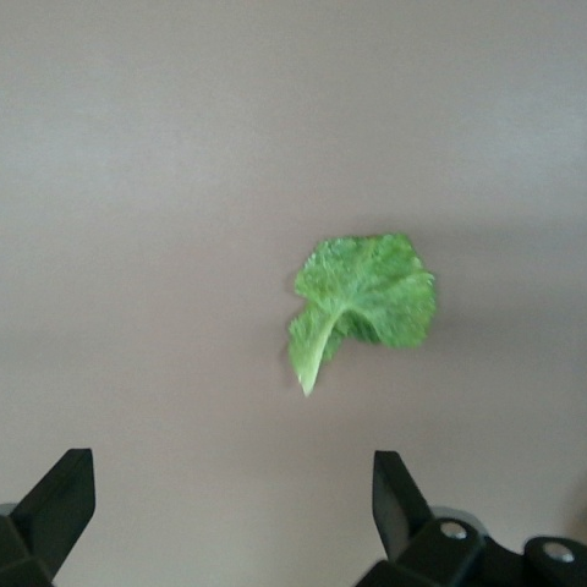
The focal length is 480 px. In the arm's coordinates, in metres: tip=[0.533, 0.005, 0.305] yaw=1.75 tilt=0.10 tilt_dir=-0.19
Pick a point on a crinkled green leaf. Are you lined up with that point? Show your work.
Crinkled green leaf: at (363, 300)
Spot straight below the gripper: (263, 305)
Gap right in the picture ≈ 0.094 m
Gap up in the picture ≈ 0.008 m
Picture right, in the arm's axes = (cos(yaw), sin(yaw)) = (cos(1.75), sin(1.75)) = (-0.178, 0.984)
Picture up, in the arm's axes = (-sin(yaw), cos(yaw)) = (-0.984, -0.178)
Move = gap right × picture right + gap up × picture up = 0.094 × (-0.178, 0.984) + 0.008 × (-0.984, -0.178) = (-0.025, 0.091) m
New position = tip + move = (0.533, 0.005) + (-0.025, 0.091) = (0.508, 0.096) m
Length of the move = √((-0.025)² + 0.091²) = 0.094 m
Lined up (within 0.02 m)? 0.094 ≥ 0.02, so no
